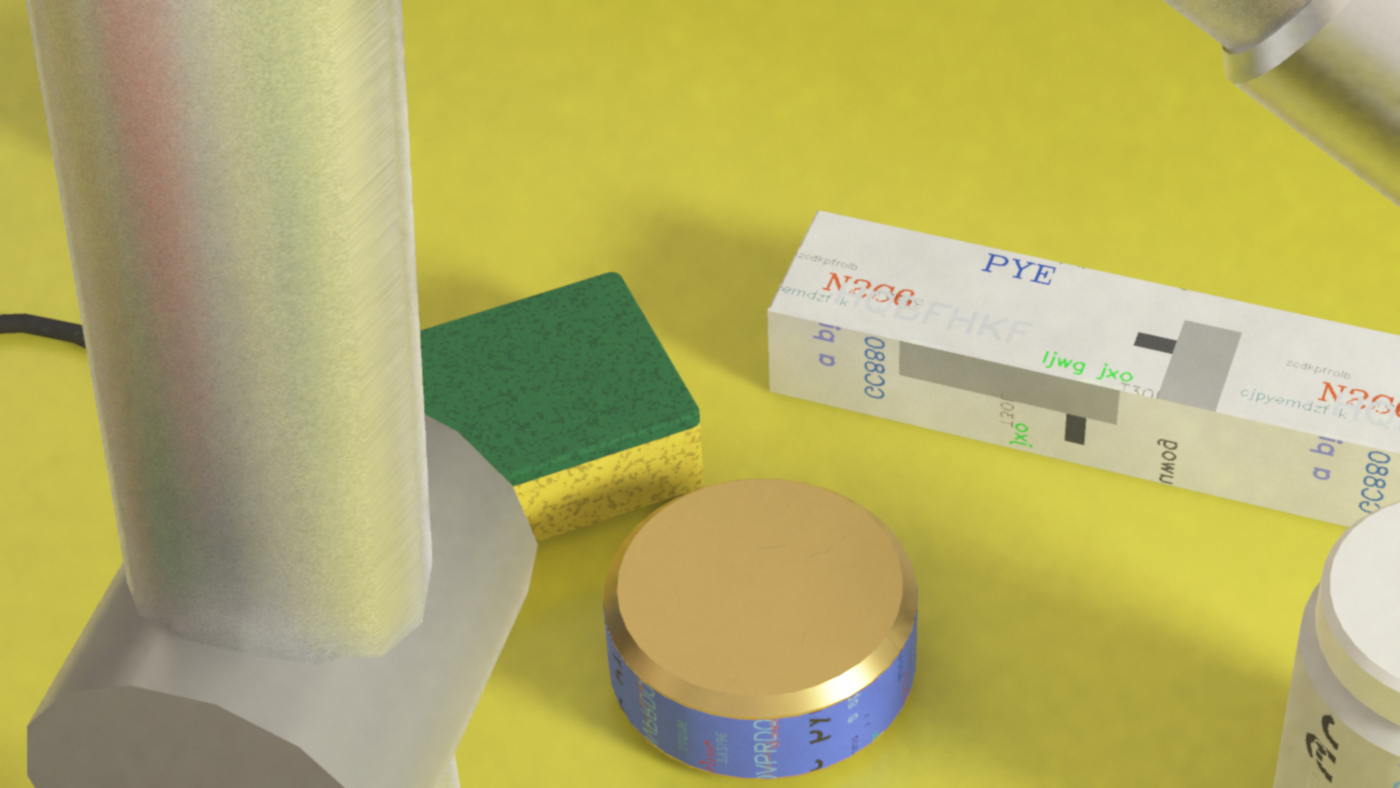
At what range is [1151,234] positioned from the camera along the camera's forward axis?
93.7 cm

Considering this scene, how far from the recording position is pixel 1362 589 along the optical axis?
694mm

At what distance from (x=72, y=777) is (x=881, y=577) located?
0.873 feet

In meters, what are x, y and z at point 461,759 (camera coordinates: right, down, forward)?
(-0.065, 0.099, 0.801)

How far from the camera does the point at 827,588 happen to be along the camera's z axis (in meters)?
0.793

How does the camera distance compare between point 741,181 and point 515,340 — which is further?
point 741,181

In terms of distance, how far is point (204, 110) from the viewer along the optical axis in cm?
47.0

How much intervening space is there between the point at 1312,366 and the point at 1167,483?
5.4 cm

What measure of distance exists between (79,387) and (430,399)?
12.6 cm

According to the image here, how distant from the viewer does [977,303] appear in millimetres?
867

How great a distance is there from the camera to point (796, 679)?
771 mm

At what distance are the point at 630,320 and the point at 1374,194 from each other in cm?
25.2

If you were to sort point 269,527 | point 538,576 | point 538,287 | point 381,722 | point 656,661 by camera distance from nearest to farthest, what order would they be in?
point 269,527 < point 381,722 < point 656,661 < point 538,576 < point 538,287

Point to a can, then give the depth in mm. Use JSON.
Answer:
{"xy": [761, 628], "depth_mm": 784}

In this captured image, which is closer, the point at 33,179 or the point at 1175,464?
the point at 1175,464

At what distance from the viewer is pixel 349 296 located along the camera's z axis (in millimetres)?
512

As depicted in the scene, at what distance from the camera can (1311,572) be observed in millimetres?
836

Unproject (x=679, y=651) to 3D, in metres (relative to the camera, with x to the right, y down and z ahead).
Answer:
(-0.005, 0.068, 0.779)
